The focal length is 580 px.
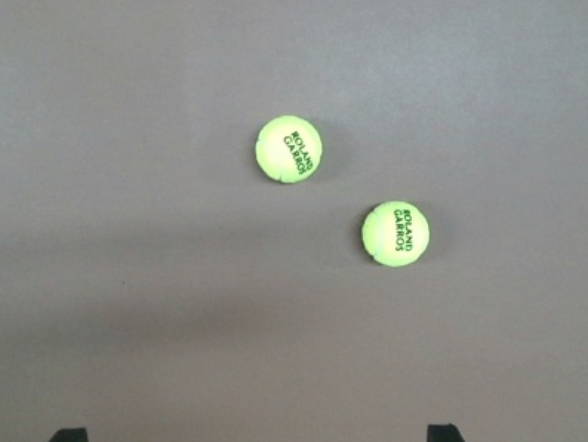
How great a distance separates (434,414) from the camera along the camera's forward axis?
673 millimetres

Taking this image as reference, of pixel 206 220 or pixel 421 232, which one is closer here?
pixel 421 232

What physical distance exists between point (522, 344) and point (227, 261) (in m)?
0.353

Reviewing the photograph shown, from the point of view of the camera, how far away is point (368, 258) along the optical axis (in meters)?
0.647

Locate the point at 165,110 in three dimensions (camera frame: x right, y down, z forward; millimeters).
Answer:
(-141, -121, 628)

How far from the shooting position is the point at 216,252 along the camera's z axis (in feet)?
2.135

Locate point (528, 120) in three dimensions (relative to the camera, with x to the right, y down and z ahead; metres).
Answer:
(0.254, -0.108, 0.619)

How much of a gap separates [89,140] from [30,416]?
0.342 m

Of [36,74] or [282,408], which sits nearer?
[36,74]

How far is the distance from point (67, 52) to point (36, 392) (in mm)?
397

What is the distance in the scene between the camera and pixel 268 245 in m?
0.648

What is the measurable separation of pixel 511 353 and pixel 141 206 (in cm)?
45.6

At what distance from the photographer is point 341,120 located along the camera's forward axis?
0.625 meters

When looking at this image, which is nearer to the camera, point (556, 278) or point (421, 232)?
point (421, 232)

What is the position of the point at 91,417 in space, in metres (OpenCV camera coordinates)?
(-0.244, 0.236, 0.685)

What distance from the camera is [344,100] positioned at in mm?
621

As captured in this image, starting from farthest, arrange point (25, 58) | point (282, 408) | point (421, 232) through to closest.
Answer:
point (282, 408)
point (25, 58)
point (421, 232)

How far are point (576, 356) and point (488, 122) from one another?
0.291 metres

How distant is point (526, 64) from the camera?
0.610 m

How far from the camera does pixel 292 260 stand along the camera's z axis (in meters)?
0.650

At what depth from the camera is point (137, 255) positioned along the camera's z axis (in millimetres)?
654

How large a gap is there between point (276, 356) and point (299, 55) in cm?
34.0

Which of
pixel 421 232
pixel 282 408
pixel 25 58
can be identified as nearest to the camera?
pixel 421 232
